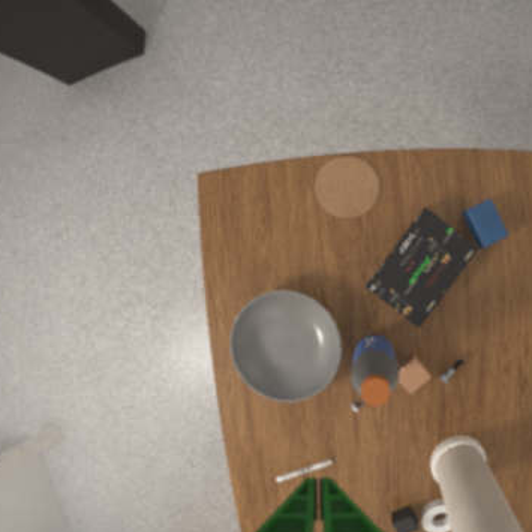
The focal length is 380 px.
In the end effector frame, what up/down move lines me up with the box at x=421, y=267? -> I'd say 6.3 cm up.
Which is nearer the fingertip pads, the block at x=412, y=373 or the bottle at x=375, y=369? -> The bottle.
How far should the hand move laterally to line up with the box at x=421, y=267? -> It comes to 13.9 cm to the right.
The surface at x=421, y=277: how far above or below the gripper axis, as the wrist camera sees it? -> Looks like 4.9 cm up.
is the surface at x=421, y=277 more right than the gripper fingers
Reply YES or NO. -> YES
